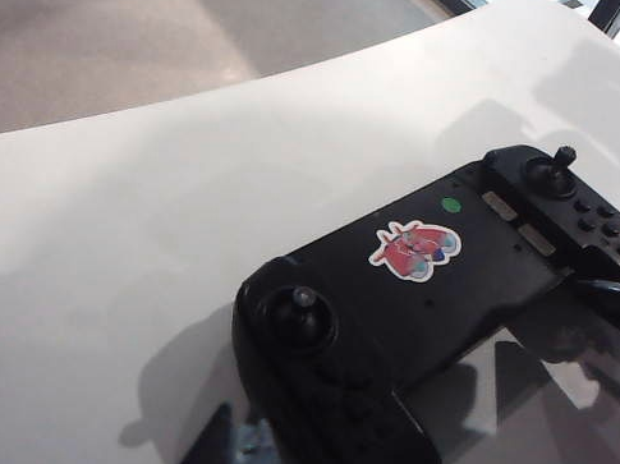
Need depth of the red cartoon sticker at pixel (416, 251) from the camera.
28.4 cm
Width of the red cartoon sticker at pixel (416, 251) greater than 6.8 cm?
no
